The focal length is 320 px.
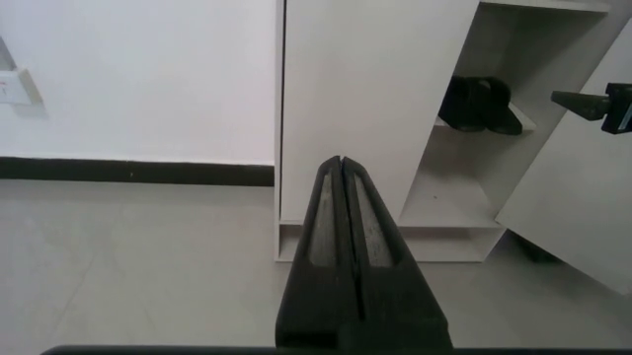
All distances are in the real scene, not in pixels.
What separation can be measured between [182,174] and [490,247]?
73.2 centimetres

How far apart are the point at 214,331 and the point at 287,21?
51.5cm

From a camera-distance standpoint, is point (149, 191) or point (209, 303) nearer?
point (209, 303)

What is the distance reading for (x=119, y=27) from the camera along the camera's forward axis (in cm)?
60.1

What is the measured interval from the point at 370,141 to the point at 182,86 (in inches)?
16.80

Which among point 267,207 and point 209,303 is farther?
point 267,207

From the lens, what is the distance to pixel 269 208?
77.8 cm

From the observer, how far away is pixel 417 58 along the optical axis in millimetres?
419

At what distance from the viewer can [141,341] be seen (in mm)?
529

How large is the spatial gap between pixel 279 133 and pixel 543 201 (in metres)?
0.474

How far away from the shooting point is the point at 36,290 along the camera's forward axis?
0.596m

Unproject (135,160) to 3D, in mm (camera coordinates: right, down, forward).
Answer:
(-426, -50, 767)

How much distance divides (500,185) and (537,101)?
6.63 inches

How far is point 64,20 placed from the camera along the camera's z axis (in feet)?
1.933

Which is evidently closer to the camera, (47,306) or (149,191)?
(47,306)

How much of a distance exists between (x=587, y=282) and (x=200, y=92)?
0.965m

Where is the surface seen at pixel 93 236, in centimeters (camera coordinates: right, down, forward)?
(-47.3, 11.9, 68.6)

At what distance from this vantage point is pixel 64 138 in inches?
28.51

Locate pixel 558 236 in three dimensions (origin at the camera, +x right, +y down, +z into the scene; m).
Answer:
(0.441, 0.100, 0.574)

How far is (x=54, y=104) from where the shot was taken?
2.220 ft

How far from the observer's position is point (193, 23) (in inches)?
23.81
